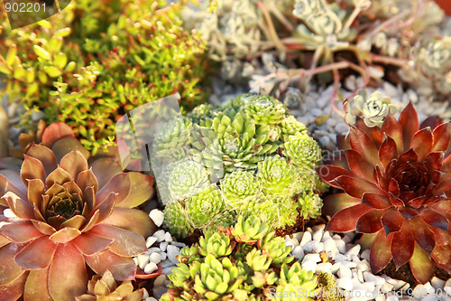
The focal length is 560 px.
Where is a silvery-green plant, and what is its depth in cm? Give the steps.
Position in the image: (241, 163)
Edges: (158, 184), (318, 146)
Apparent size = √((318 - 158)² + (184 - 146)²) = 164 px
Actual size ≈ 8.7 cm
Distance = focal length × actual size / apparent size = 560 × 8.7 / 164 = 29.7 cm
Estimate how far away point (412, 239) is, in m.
0.283
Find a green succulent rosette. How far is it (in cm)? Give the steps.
Position in the image: (241, 139)
Edges: (215, 117), (262, 157)
Apparent size = √((262 - 215)² + (157 - 117)²) = 62 px
Actual size ≈ 3.3 cm
Distance = focal length × actual size / apparent size = 560 × 3.3 / 62 = 29.8 cm
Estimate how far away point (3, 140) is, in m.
0.339
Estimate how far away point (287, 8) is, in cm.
39.1
